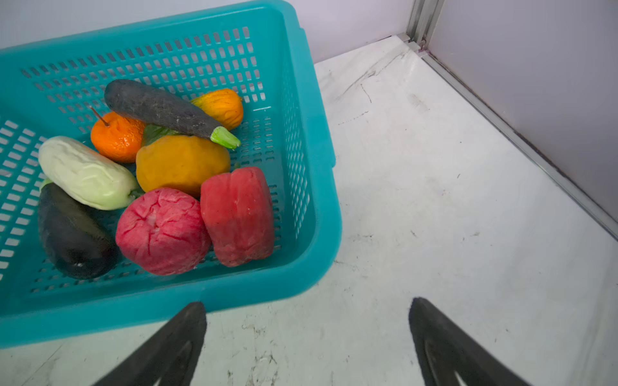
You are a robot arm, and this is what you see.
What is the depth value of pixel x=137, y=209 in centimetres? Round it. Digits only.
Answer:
17
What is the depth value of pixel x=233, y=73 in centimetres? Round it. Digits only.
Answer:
25
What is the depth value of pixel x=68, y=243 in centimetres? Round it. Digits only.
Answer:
18
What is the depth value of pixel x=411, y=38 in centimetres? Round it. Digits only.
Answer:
39
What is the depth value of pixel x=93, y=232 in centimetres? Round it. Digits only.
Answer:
19
